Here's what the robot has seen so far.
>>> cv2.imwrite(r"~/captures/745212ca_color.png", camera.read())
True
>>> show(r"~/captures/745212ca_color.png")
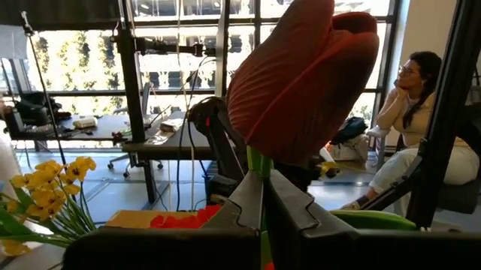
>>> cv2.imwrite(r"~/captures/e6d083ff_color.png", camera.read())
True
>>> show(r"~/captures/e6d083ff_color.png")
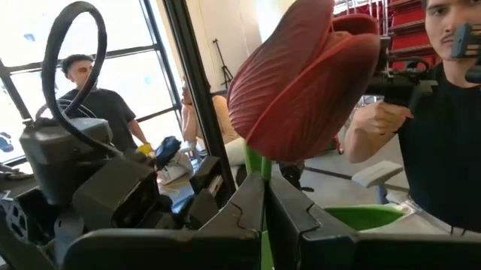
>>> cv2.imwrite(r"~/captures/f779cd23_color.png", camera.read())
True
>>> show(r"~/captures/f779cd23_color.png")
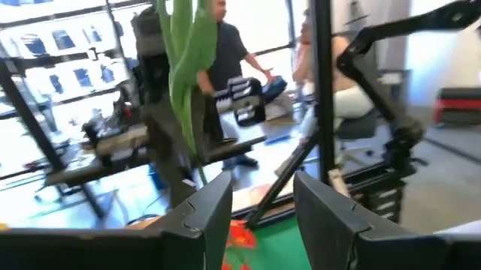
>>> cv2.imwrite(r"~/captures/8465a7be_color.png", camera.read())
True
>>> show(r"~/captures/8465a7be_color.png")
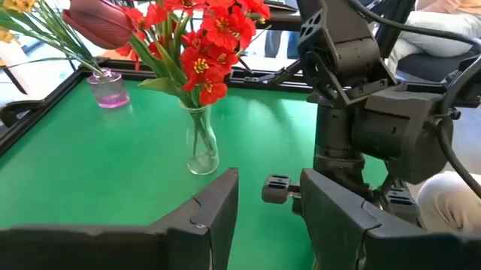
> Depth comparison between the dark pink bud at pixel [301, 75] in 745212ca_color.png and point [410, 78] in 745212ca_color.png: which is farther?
Point [410, 78] in 745212ca_color.png
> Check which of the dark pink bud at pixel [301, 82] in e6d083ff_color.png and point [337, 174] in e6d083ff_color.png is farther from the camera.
Point [337, 174] in e6d083ff_color.png
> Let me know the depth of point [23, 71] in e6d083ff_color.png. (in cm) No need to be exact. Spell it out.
Two hundred twenty-six centimetres
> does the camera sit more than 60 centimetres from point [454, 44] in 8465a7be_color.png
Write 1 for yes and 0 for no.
1
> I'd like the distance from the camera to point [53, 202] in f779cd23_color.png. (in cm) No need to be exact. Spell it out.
Two hundred thirty-seven centimetres
